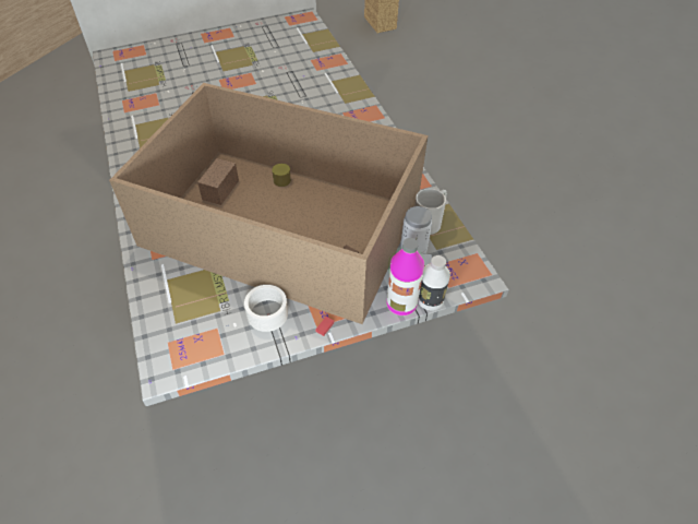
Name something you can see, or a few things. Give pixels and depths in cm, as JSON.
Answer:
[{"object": "box", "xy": [218, 181], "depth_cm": 143.1}, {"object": "bottle", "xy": [434, 284], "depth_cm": 119.6}, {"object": "cylinder", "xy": [281, 175], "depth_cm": 148.0}, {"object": "jar", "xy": [418, 227], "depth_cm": 127.7}]

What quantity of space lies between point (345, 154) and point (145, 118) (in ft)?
2.290

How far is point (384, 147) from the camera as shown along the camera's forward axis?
1.368m

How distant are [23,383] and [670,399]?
2416 millimetres

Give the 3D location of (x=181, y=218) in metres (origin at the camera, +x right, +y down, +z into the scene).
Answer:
(-0.364, -0.094, 1.209)

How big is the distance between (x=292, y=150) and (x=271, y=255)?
1.366ft

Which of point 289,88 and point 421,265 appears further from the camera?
point 289,88

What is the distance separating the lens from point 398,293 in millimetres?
1199

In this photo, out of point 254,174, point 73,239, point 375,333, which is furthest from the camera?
point 73,239

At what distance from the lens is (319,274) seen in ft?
3.822

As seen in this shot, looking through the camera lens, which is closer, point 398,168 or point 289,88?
point 398,168

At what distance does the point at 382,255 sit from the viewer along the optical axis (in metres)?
1.217

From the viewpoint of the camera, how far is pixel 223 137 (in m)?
1.551

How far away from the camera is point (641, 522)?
6.096 feet

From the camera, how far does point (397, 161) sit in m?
1.383

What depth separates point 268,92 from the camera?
1.795 meters

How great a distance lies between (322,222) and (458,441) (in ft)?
3.385

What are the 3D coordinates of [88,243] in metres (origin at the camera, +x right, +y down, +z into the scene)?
(-1.215, -0.085, 2.566)
